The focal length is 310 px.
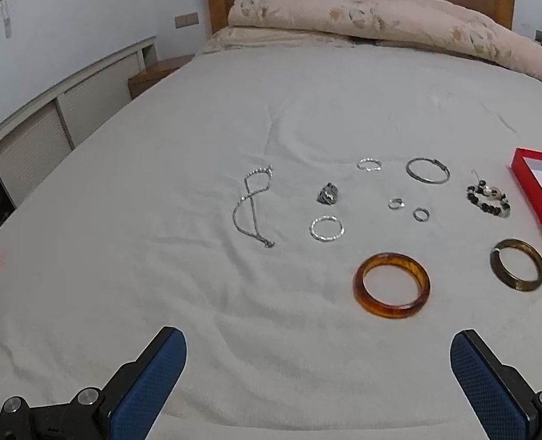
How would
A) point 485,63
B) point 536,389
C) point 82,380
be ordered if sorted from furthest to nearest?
point 485,63
point 82,380
point 536,389

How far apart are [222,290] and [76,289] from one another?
0.20m

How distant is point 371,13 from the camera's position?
3.555 ft

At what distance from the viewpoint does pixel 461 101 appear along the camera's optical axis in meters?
0.66

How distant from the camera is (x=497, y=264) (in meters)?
0.28

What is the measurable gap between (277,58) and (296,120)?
62.2 cm

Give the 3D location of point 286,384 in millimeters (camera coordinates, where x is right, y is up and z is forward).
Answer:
(9, -134, 232)

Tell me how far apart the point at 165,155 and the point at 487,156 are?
1.938 feet

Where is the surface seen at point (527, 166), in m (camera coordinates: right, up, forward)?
(0.395, 0.094, 0.368)

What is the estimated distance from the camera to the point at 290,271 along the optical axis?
323 mm

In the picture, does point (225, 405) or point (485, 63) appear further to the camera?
point (485, 63)

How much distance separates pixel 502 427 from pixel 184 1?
2.11m

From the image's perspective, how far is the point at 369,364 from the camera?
0.23 m

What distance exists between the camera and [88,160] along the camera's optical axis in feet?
2.07

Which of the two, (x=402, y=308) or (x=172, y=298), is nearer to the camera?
(x=402, y=308)

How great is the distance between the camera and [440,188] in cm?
39.7

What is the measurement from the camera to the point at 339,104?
2.138 feet

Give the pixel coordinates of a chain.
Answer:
(251, 212)
